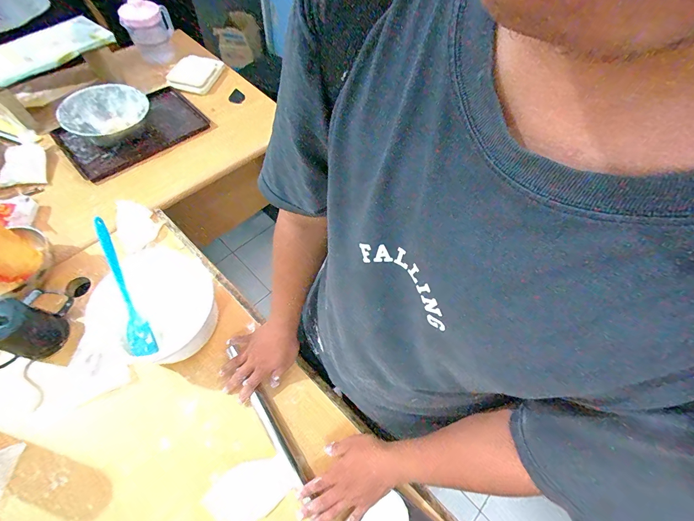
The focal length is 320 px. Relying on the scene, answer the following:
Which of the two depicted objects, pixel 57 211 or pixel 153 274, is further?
pixel 57 211

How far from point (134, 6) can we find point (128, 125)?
0.538 metres

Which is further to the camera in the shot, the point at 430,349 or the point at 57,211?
the point at 57,211

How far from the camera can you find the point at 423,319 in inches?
10.09

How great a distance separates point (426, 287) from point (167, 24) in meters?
1.507

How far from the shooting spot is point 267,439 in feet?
1.914

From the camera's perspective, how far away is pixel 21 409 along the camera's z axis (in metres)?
0.579

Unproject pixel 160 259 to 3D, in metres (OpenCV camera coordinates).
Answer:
(-0.446, -0.003, 0.754)

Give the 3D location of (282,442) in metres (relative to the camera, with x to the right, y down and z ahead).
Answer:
(-0.120, 0.336, 0.583)

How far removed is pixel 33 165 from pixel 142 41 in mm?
582

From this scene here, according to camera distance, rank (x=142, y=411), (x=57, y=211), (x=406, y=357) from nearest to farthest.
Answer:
1. (x=406, y=357)
2. (x=142, y=411)
3. (x=57, y=211)

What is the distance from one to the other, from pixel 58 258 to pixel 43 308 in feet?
0.489

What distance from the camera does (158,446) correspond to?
573 mm

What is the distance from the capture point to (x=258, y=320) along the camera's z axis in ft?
2.300

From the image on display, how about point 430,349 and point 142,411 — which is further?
point 142,411

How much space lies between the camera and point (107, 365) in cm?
60.8

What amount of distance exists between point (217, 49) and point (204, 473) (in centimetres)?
185.0

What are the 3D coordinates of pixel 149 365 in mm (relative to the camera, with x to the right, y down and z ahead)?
(-382, 203, 612)

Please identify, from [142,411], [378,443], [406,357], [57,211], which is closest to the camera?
[406,357]

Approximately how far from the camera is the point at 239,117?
1.055m

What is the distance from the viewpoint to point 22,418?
0.574 meters

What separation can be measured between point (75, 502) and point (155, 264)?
456mm

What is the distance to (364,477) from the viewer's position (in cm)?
50.5
